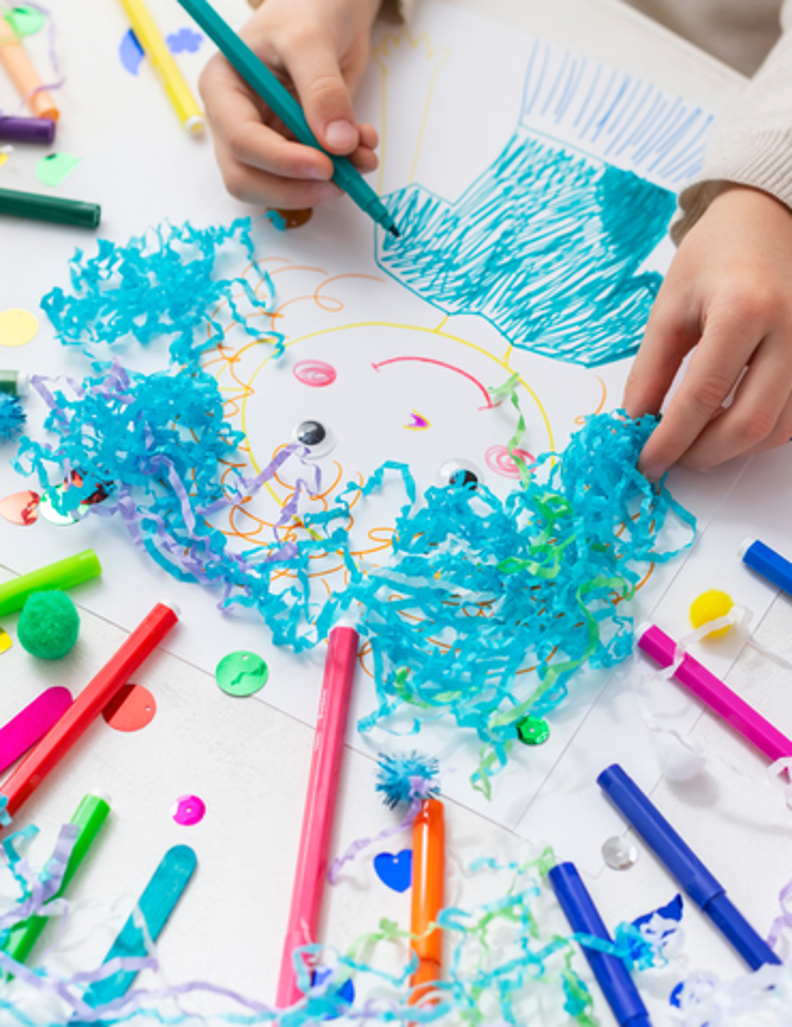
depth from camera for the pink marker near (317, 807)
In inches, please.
16.7 inches
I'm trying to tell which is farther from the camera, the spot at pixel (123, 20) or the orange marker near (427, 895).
The spot at pixel (123, 20)
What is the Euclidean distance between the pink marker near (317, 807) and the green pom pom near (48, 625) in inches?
4.5 inches
